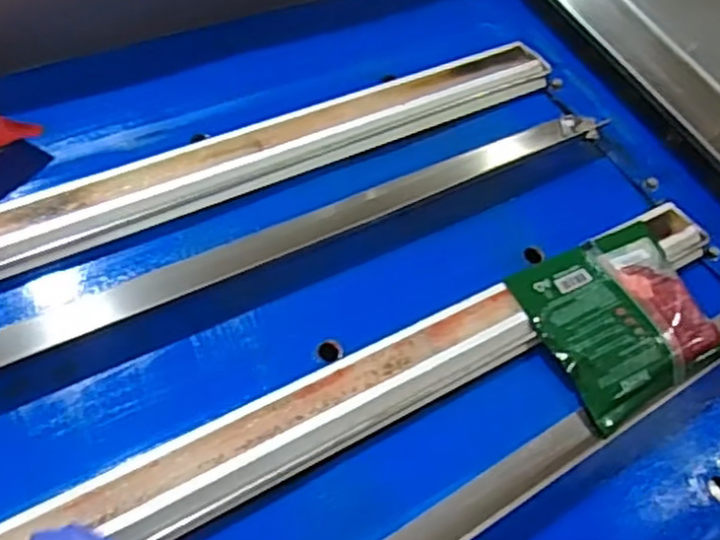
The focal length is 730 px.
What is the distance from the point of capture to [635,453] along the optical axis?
0.543 meters

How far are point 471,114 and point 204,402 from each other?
372 mm

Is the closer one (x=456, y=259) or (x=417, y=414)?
(x=417, y=414)

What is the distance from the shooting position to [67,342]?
1.719ft

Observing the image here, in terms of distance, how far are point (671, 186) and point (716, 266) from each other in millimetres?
87

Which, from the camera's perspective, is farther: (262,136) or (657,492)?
(262,136)

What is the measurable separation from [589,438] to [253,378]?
0.814 ft

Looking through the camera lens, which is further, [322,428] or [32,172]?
[32,172]

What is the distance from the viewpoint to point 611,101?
2.439 ft

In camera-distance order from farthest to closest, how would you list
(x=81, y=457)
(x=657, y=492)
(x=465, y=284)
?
(x=465, y=284) → (x=657, y=492) → (x=81, y=457)

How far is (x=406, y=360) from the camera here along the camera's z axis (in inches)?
20.90

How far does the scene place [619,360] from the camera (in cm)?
55.8

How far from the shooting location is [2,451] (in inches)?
18.43

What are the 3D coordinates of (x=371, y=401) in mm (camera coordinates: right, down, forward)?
(8, 91, 508)

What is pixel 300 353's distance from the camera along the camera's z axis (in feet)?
1.776

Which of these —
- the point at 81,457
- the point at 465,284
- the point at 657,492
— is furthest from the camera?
the point at 465,284

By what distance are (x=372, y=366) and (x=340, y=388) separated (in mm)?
30

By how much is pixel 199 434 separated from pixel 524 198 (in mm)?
366

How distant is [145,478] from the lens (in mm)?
451

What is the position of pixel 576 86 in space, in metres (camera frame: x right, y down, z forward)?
(0.220, -0.187, 0.750)

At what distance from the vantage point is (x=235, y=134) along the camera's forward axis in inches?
23.93

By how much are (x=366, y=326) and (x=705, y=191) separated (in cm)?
36.7

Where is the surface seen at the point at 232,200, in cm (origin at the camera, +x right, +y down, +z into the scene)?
(-10.5, -5.7, 59.8)
